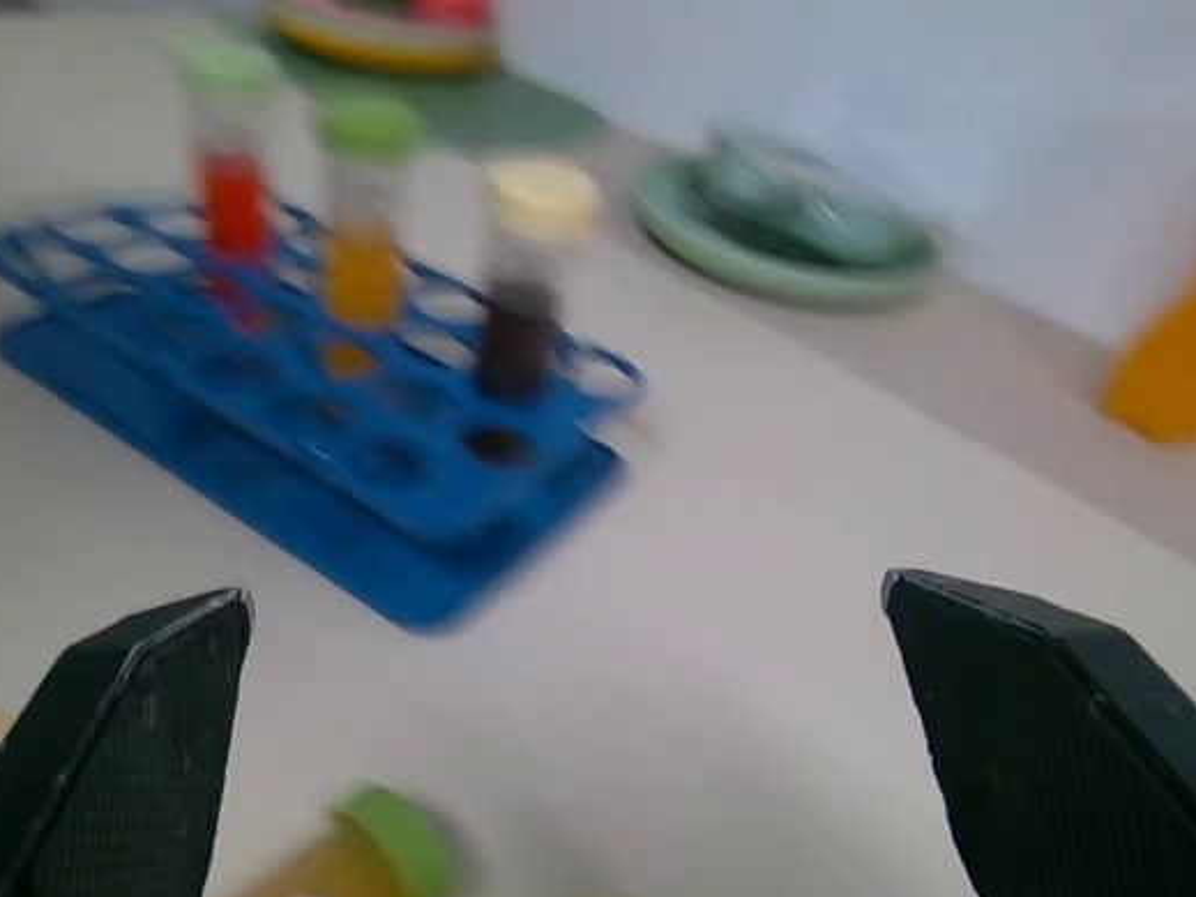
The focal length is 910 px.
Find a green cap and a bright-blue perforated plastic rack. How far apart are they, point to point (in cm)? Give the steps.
Green cap: at (395, 824), depth ≈ 21.2 cm
Bright-blue perforated plastic rack: at (404, 483), depth ≈ 29.5 cm
Difference in the image plane ≈ 8.6 cm
Depth difference = 29.5 - 21.2 = 8.3 cm
Distance = √(difference in the image plane² + depth difference²) = √(8.6² + 8.3²) = 12.0 cm
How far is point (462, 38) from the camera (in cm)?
76.0
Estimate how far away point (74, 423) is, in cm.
35.8
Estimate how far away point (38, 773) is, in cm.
6.2
